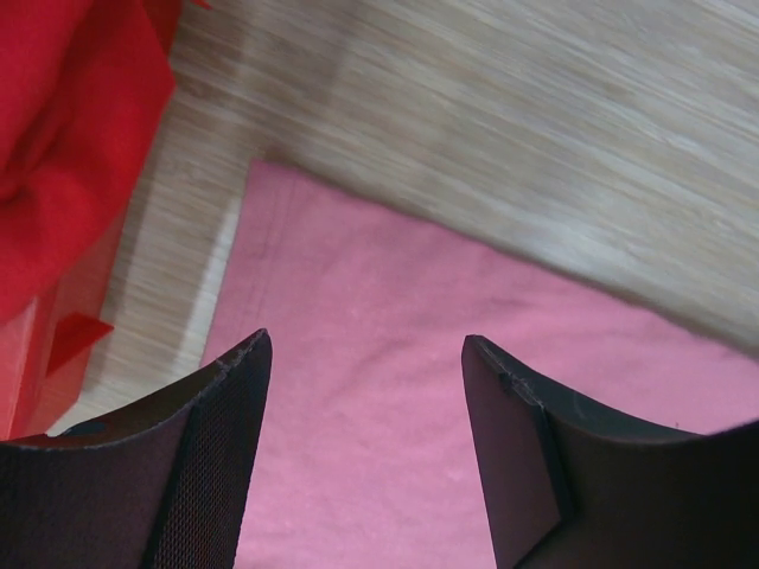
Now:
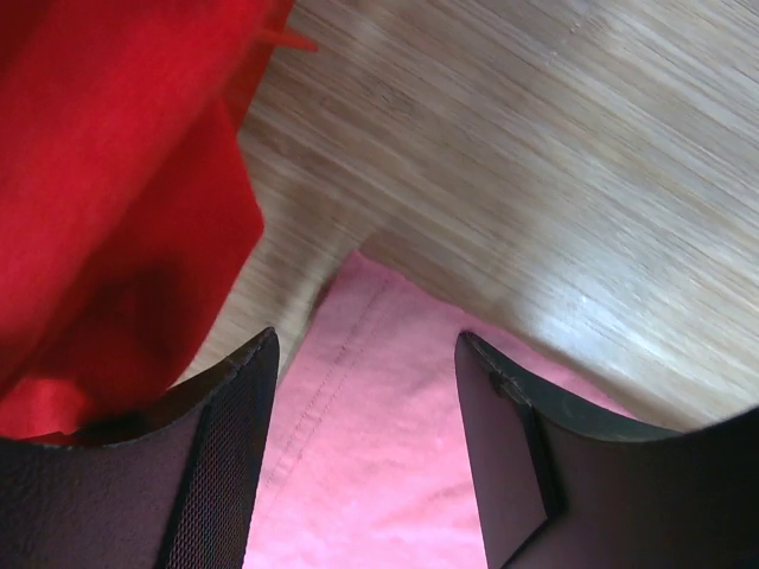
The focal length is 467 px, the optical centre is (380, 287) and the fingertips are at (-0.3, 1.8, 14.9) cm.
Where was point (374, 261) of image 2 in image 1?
[275, 167]
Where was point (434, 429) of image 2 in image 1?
[348, 302]
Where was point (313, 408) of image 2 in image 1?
[251, 303]
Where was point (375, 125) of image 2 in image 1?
[263, 63]
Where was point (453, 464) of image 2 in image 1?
[369, 331]
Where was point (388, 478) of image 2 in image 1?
[322, 355]
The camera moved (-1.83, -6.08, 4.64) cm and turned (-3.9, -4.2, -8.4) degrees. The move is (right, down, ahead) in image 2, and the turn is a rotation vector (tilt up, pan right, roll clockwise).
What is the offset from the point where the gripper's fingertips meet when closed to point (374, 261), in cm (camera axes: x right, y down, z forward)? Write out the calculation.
In image 1: (275, 167)
Lens distortion: small
With the camera's turn undone = (275, 167) rotated by (3.9, 4.2, 8.4) degrees = (330, 122)
Parallax in y = 122 - 261 = -139 px
Pixels from centre = 122 - 287 = -165 px
Depth = (focal length * move down - pixels from centre * move ahead) / parallax = (467 * (-6.08) - (-165) * 4.64) / (-139) = (-2839.36 - (-765.6)) / (-139) = -2073.76 / (-139) = 14.9 cm
Right of the camera = (x - centre x) * depth / focal length = (374 - 380) * 14.9 / 467 = -0.2 cm
Down from the camera = (y - centre y) * depth / focal length = (261 - 287) * 14.9 / 467 = -0.8 cm
From the fingertips = (right, down, depth) - fingertips = (-0.2, -0.8, 14.9) - (-0.3, 1.8, 14.9) = (0.1, -2.6, 0.0) cm
Between the fingers? no
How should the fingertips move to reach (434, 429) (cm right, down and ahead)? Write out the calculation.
In image 1: (348, 302)
Lens distortion: small
With the camera's turn undone = (348, 302) rotated by (3.9, 4.2, 8.4) degrees = (383, 268)
Parallax in y = 268 - 429 = -161 px
Pixels from centre = 268 - 287 = -19 px
Depth = (focal length * move down - pixels from centre * move ahead) / parallax = (467 * (-6.08) - (-19) * 4.64) / (-161) = (-2839.36 - (-88.16)) / (-161) = -2751.2 / (-161) = 17.1 cm
Right of the camera = (x - centre x) * depth / focal length = (434 - 380) * 17.1 / 467 = 2.0 cm
Down from the camera = (y - centre y) * depth / focal length = (429 - 287) * 17.1 / 467 = 5.2 cm
From the fingertips = (right, down, depth) - fingertips = (2.0, 5.2, 17.1) - (-0.3, 1.8, 14.9) = (2.3, 3.4, 2.2) cm
Between the fingers? no
